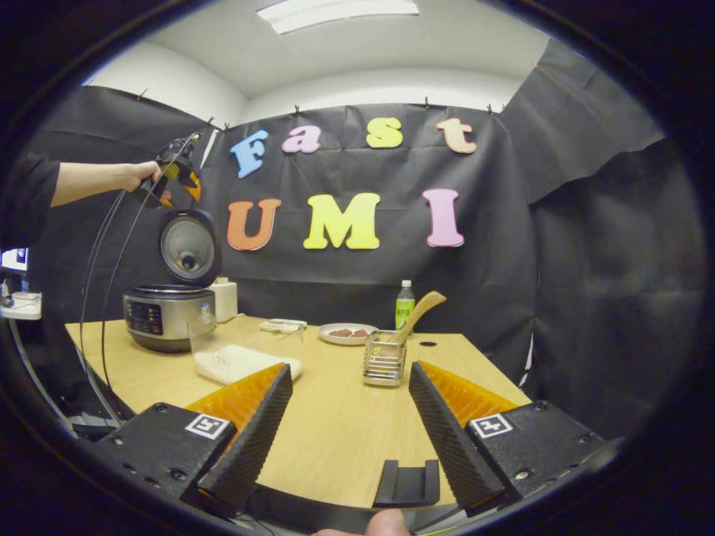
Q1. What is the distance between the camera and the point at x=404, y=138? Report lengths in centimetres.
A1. 106.6 cm

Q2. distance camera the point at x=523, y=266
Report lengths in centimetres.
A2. 89.2 cm

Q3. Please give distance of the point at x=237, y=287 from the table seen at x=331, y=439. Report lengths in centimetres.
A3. 102.0 cm

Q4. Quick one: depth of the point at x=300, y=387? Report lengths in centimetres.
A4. 38.6 cm

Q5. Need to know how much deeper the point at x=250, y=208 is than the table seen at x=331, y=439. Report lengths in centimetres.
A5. 87.1 cm

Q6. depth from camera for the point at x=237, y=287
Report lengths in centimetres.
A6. 107.0 cm

